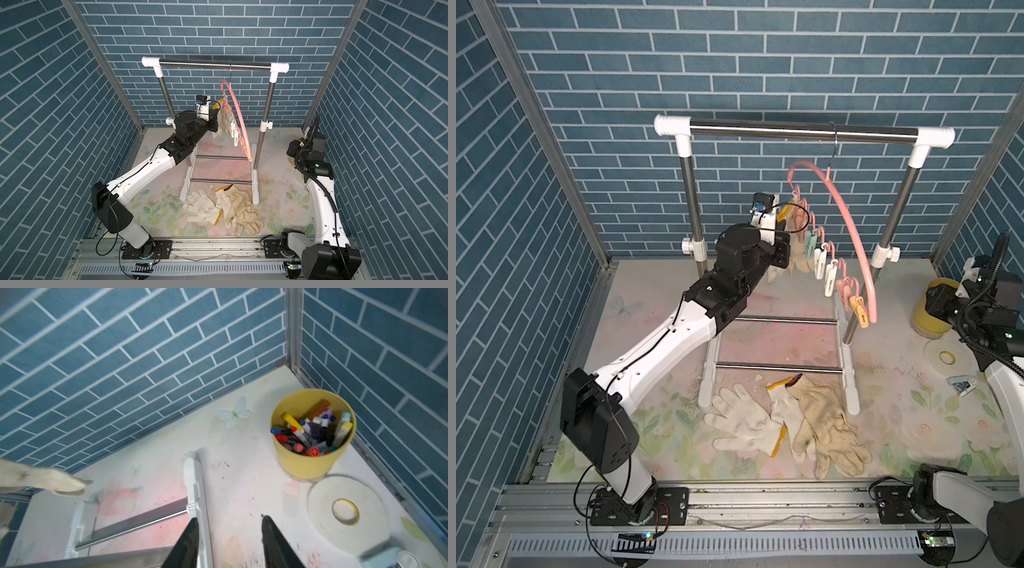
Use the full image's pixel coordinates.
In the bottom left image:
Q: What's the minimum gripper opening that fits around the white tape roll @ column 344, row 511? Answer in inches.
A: 4.9 inches
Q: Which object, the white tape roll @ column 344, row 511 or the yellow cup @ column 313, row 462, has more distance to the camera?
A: the white tape roll
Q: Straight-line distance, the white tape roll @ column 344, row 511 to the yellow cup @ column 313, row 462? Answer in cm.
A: 15.4 centimetres
